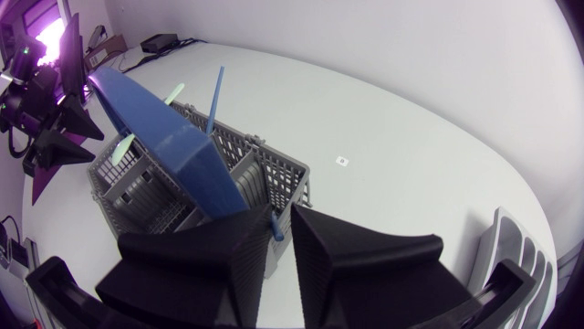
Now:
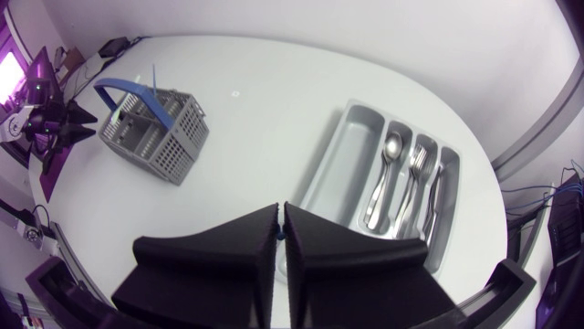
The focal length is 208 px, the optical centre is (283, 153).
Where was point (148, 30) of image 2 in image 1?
[203, 33]
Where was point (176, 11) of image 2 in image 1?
[248, 15]
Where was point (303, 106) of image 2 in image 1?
[438, 202]
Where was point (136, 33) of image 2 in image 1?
[189, 33]
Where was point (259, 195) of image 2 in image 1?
out of view
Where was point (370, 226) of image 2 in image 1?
out of view
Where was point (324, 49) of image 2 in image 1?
[439, 115]
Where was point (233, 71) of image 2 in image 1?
[332, 119]
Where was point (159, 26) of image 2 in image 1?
[219, 31]
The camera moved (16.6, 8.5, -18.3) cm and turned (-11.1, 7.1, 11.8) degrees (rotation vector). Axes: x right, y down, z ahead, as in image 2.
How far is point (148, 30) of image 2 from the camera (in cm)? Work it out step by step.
Match in image 1: (203, 33)
Lens distortion: too large to triangulate
Depth ≈ 74.0 cm
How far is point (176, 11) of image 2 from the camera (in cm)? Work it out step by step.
Match in image 1: (248, 15)
Lens distortion: too large to triangulate
Depth ≈ 60.9 cm
